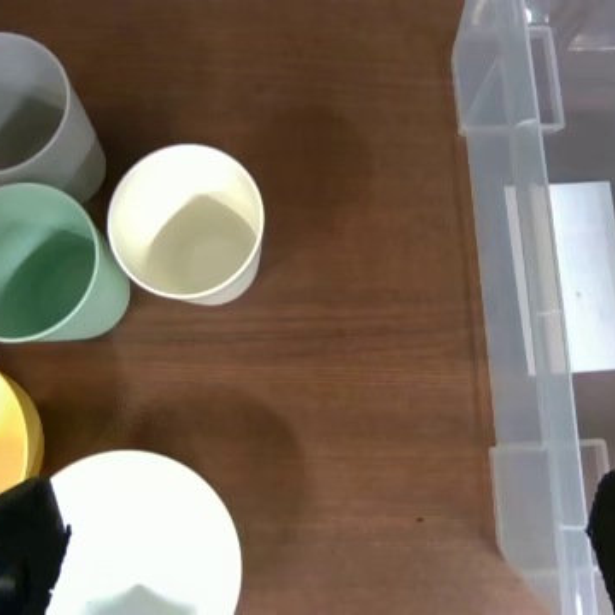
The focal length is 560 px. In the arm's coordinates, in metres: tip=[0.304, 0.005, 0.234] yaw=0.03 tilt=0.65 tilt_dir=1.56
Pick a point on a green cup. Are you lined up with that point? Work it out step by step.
Green cup: pixel (33, 279)
Going straight down, the gripper lands at: (319, 444)
Gap right in the picture ≈ -0.172 m
Gap up in the picture ≈ 0.095 m
Picture right, in the arm's axes = (cos(yaw), sin(yaw)) = (cos(0.03), sin(0.03)) = (1.000, 0.030)
Picture up, in the arm's axes = (-sin(yaw), cos(yaw)) = (-0.030, 1.000)
Move = gap right × picture right + gap up × picture up = -0.172 × (1.000, 0.030) + 0.095 × (-0.030, 1.000) = (-0.175, 0.090) m
New position = tip + move = (0.304, 0.005) + (-0.175, 0.090) = (0.129, 0.095) m
Distance to move = √((-0.175)² + 0.090²) = 0.197 m
Lined up (within 0.02 m)? 0.197 ≥ 0.02, so no
